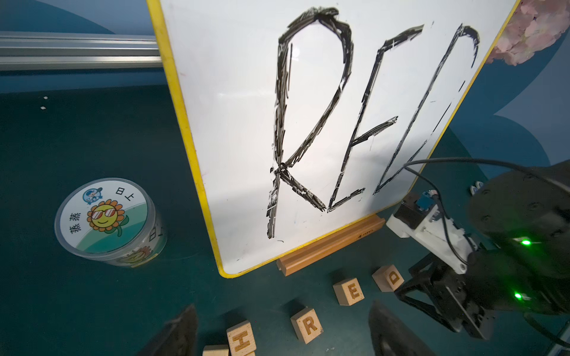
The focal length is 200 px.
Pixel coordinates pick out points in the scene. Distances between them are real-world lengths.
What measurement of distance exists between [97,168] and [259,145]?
0.981 feet

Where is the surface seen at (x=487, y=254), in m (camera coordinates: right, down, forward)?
(0.228, 0.062, 0.219)

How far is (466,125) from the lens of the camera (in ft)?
1.95

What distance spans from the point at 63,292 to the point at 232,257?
214 millimetres

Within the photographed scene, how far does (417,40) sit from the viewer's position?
0.17 m

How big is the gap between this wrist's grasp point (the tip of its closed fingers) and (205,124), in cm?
10.9

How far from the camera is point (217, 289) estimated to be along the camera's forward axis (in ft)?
0.92

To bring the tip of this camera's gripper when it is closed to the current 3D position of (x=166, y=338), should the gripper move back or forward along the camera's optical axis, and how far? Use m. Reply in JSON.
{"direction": "back", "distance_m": 0.019}

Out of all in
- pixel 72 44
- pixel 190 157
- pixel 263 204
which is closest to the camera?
pixel 190 157

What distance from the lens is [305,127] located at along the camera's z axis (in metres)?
0.17

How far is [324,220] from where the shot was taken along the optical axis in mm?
270

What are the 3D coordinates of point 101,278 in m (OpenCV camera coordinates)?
(-0.228, 0.100, 0.253)

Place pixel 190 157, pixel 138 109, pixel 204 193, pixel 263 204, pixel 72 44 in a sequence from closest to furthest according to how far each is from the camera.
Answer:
pixel 190 157, pixel 204 193, pixel 263 204, pixel 72 44, pixel 138 109

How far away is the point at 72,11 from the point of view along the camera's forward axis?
0.28m

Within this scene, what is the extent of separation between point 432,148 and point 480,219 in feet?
0.47

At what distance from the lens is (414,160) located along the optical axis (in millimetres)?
295

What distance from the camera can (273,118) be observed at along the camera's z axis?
0.15 meters

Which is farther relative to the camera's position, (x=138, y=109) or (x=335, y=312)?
(x=138, y=109)

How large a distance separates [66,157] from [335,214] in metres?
0.40

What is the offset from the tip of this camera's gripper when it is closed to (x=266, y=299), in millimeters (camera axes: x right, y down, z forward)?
(-21, 95, 197)

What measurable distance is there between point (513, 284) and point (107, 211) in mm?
410

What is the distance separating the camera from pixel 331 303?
12.36 inches

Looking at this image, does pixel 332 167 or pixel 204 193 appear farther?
pixel 332 167

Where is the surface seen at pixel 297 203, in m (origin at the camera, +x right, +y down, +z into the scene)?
(0.019, 0.011, 0.223)

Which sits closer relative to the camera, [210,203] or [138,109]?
[210,203]

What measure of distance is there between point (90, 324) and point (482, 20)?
0.52 metres

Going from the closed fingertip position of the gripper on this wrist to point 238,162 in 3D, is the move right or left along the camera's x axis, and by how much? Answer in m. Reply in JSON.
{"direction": "left", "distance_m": 0.033}
